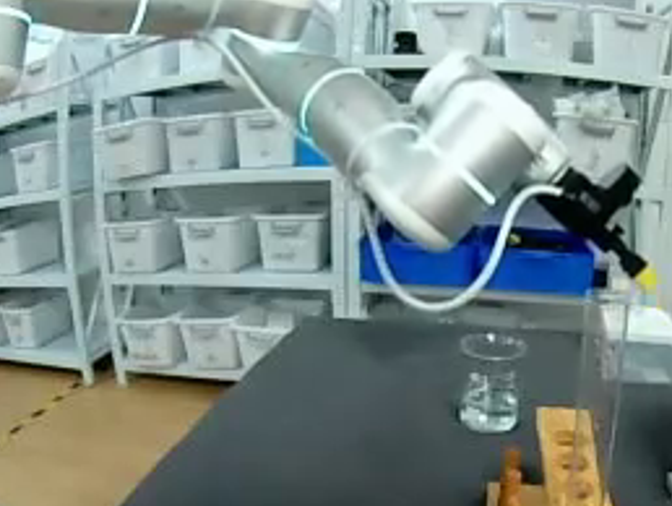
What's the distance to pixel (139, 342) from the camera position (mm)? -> 2414 mm
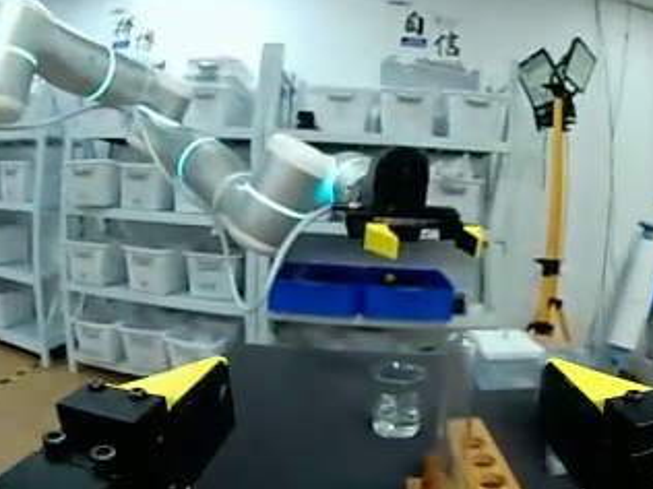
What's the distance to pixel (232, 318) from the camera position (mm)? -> 2425 mm
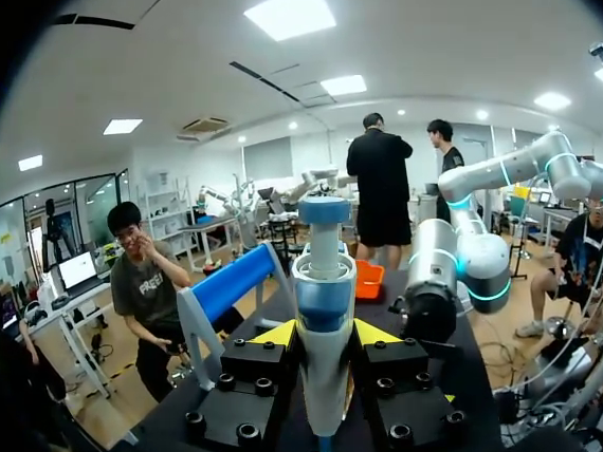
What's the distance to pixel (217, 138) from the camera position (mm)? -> 4480 mm
